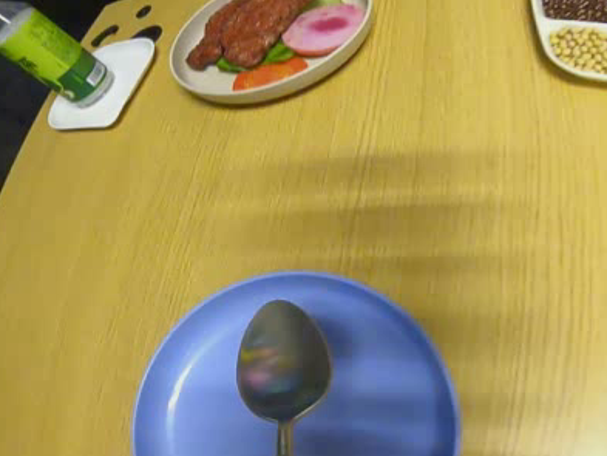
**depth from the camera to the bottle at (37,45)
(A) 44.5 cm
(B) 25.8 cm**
A

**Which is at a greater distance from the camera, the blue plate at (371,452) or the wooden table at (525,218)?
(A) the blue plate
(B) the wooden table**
B

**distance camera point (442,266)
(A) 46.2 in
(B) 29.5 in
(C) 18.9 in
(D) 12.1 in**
D

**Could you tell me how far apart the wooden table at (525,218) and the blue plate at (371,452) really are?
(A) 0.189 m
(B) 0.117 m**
A

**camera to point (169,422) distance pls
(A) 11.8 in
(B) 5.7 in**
A

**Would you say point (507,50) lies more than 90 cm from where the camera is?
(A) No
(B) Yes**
A

